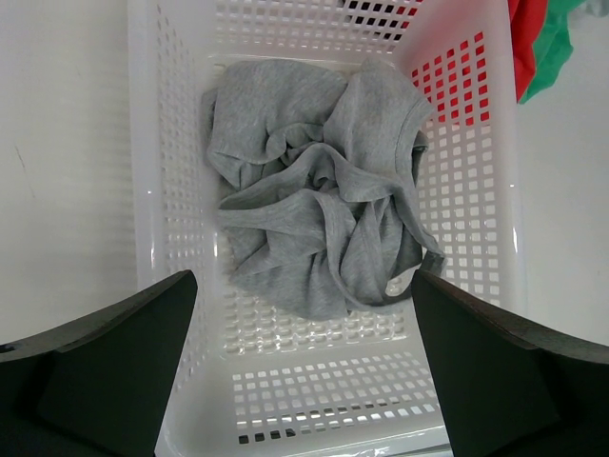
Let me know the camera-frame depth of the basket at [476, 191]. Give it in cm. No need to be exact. approx. 30 centimetres
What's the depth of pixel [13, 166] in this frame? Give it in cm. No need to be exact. approx. 29 centimetres
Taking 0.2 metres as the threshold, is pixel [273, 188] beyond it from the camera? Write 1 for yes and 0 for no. 1
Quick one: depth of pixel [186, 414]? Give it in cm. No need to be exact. approx. 24 centimetres
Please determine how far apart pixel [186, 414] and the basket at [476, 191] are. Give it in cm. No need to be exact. approx. 27 centimetres
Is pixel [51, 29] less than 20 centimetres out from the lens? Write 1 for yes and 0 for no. 0
